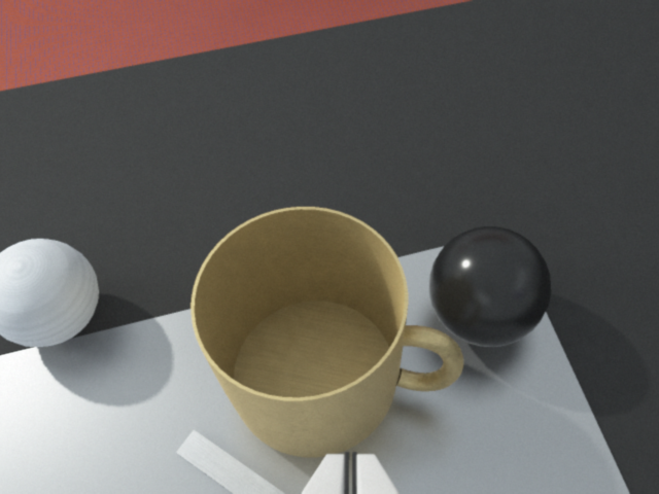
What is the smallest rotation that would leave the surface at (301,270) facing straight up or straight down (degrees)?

Around 89 degrees

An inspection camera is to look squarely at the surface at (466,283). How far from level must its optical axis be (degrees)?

Around 53 degrees

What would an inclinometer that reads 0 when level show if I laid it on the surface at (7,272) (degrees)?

Around 10 degrees

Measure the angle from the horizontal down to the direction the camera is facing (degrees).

Around 59 degrees

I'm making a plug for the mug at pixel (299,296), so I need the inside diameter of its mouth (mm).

Around 95mm

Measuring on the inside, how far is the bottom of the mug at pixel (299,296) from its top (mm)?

Around 95mm

